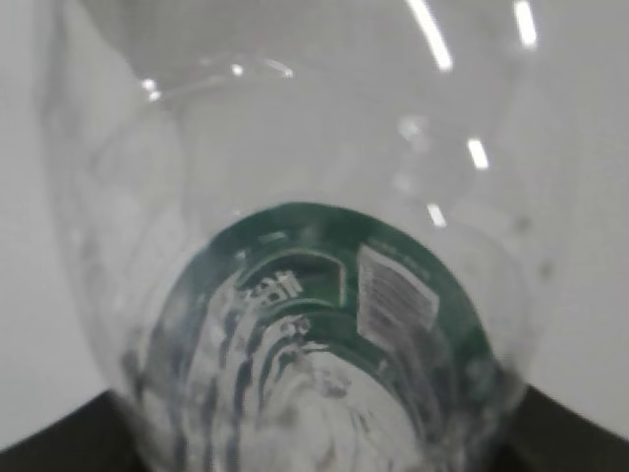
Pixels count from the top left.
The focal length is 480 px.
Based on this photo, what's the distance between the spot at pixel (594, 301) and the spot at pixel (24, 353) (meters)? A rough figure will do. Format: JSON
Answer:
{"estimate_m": 0.35}
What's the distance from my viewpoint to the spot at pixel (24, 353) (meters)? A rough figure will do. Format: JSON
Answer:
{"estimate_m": 0.31}
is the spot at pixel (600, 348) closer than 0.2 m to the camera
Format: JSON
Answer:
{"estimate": false}
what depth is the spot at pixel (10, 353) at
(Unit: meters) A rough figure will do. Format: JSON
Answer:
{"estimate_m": 0.31}
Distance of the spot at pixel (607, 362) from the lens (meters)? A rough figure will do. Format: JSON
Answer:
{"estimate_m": 0.29}
